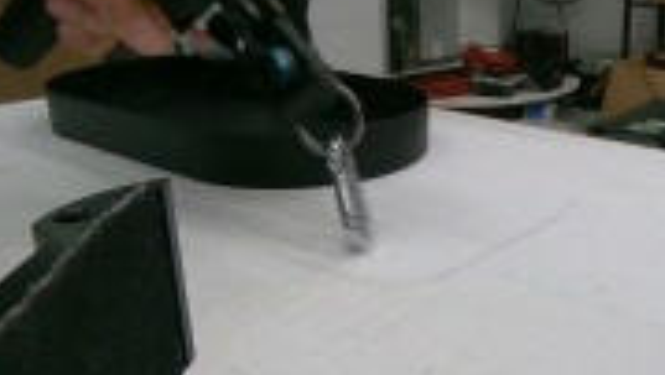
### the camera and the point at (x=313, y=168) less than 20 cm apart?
No.

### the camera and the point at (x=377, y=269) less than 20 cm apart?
No.

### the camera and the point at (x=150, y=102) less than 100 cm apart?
Yes.

